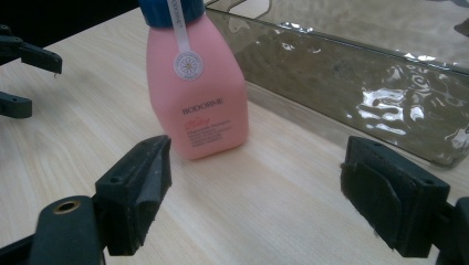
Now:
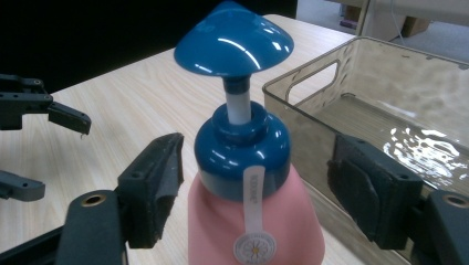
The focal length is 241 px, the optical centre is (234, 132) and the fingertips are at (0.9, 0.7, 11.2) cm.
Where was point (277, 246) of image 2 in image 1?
[203, 64]
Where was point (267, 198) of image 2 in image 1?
[189, 24]
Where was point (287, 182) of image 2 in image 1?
[202, 20]
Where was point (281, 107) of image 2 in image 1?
[222, 18]
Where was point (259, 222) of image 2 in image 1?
[187, 43]
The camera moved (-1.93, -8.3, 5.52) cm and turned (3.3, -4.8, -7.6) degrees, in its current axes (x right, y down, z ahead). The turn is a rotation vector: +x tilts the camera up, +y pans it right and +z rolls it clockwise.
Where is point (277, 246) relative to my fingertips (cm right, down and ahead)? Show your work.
Same point in image 1: (203, 64)
Lens distortion: small
Corrected for the turn = (203, 64) rotated by (-3.3, 4.8, 7.6) degrees = (232, 77)
Shift in y = 77 − 246 = -169 px
Pixels from centre = 77 − 132 = -55 px
Depth = (focal length × move down − pixels from centre × move ahead) / shift = (241 × (-8.3) − (-55) × 5.52) / (-169) = (-2000.3 − (-303.6)) / (-169) = -1696.7 / (-169) = 10.0 cm
Right of the camera = (x − centre x) × depth / focal length = (277 − 234) × 10.0 / 241 = 1.8 cm
Down from the camera = (y − centre y) × depth / focal length = (246 − 132) × 10.0 / 241 = 4.7 cm
From the fingertips = (right, down, depth) − fingertips = (1.8, 4.7, 10.0) − (0.9, 0.7, 11.2) = (0.9, 4.0, -1.2) cm
Would closing now pinch that exact spot? no
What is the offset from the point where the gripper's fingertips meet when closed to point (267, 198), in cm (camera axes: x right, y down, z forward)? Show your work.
Same point in image 1: (189, 24)
Lens distortion: small
Corrected for the turn = (189, 24) rotated by (-3.3, 4.8, 7.6) degrees = (224, 38)
Shift in y = 38 − 198 = -160 px
Pixels from centre = 38 − 132 = -94 px
Depth = (focal length × move down − pixels from centre × move ahead) / shift = (241 × (-8.3) − (-94) × 5.52) / (-160) = (-2000.3 − (-518.88)) / (-160) = -1481.42 / (-160) = 9.3 cm
Right of the camera = (x − centre x) × depth / focal length = (267 − 234) × 9.3 / 241 = 1.3 cm
Down from the camera = (y − centre y) × depth / focal length = (198 − 132) × 9.3 / 241 = 2.5 cm
From the fingertips = (right, down, depth) − fingertips = (1.3, 2.5, 9.3) − (0.9, 0.7, 11.2) = (0.4, 1.8, -1.9) cm
Would closing now pinch that exact spot? maybe
